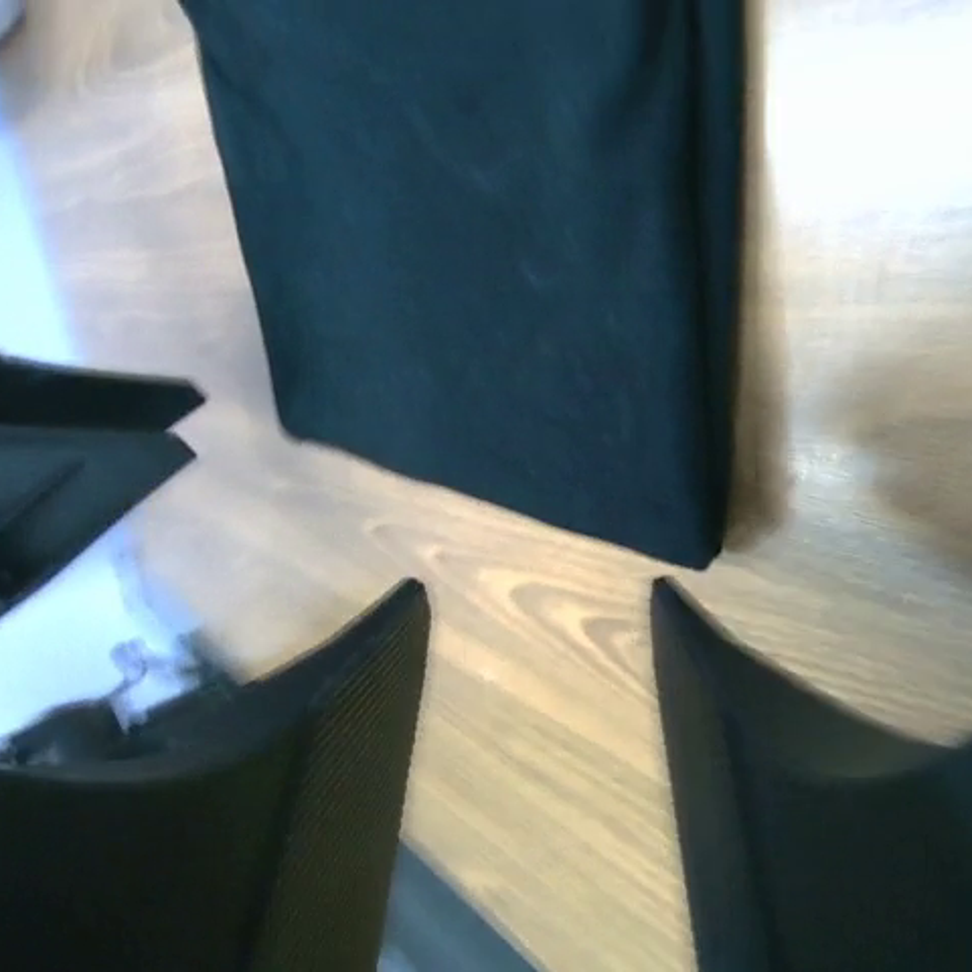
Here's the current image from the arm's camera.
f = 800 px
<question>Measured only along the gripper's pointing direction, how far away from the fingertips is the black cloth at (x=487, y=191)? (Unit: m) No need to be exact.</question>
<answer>0.10</answer>
